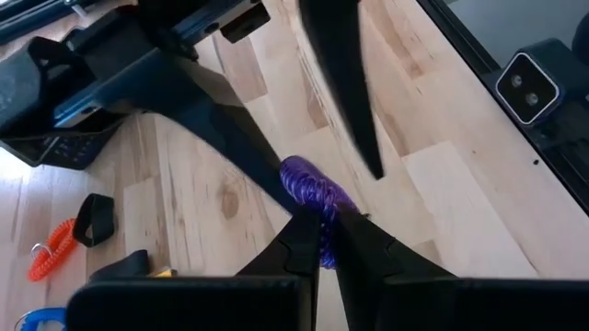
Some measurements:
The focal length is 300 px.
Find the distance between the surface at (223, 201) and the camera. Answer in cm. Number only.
28
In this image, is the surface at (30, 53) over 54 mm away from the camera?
yes
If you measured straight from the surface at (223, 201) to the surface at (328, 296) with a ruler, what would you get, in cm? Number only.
12
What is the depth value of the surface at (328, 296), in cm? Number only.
22
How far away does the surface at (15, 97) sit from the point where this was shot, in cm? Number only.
10
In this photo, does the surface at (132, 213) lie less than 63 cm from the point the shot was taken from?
yes
